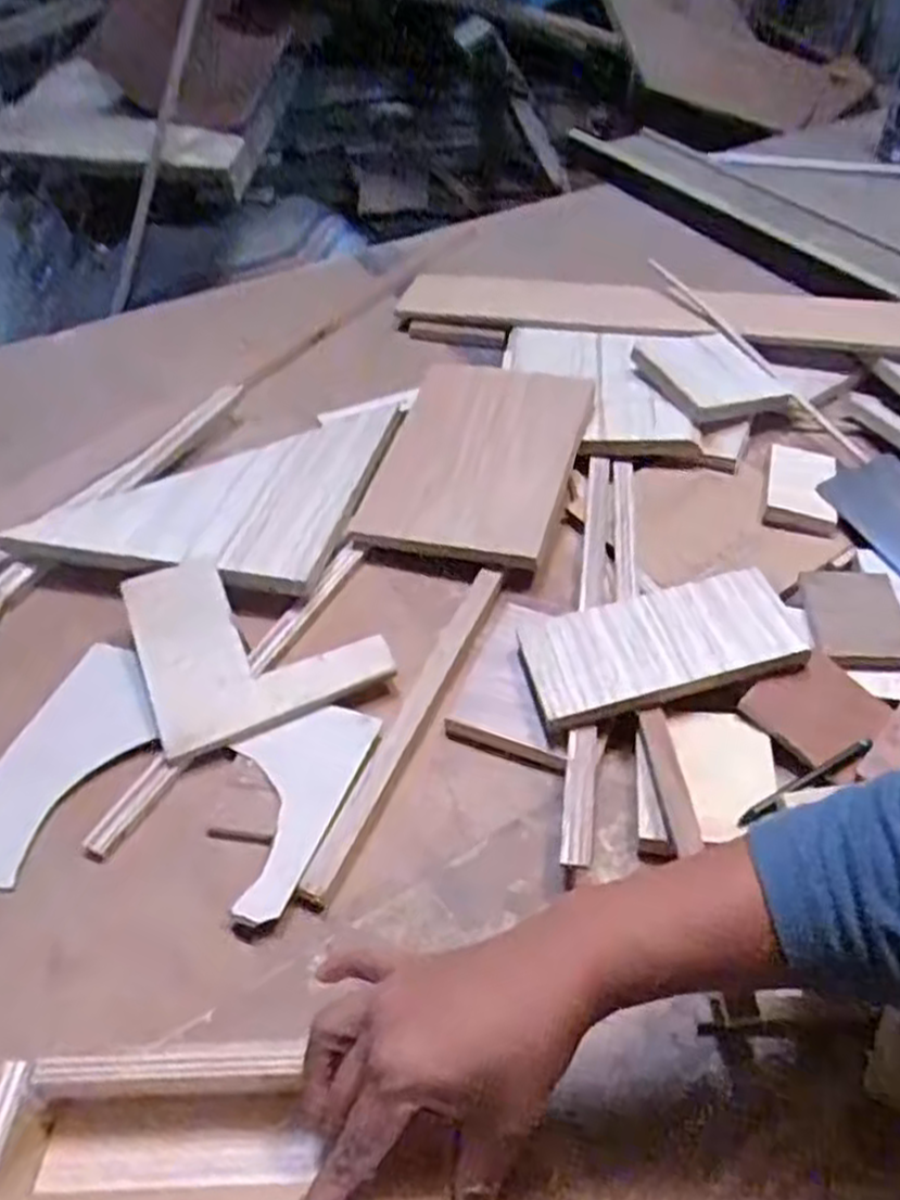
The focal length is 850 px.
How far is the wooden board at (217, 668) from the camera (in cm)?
61.6
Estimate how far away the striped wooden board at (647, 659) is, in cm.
60.6
